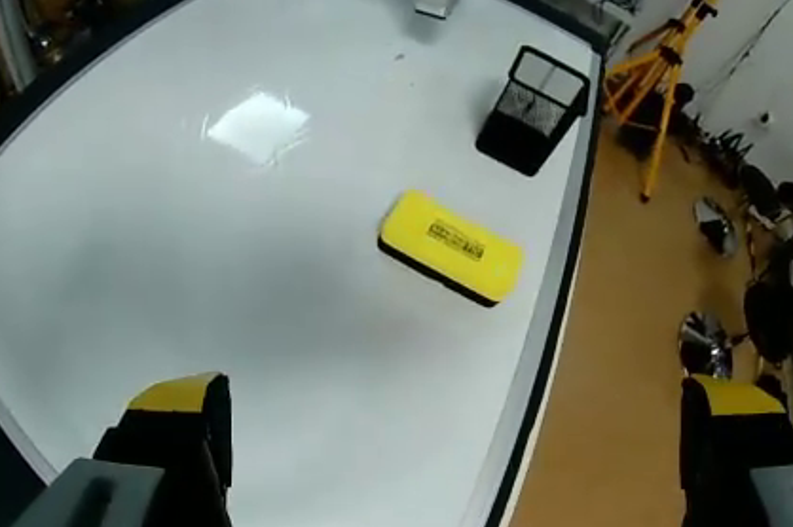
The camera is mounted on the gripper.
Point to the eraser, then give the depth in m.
(x=450, y=247), 0.307 m
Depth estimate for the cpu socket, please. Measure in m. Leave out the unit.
cpu socket not found
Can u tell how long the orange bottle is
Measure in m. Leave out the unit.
no orange bottle visible
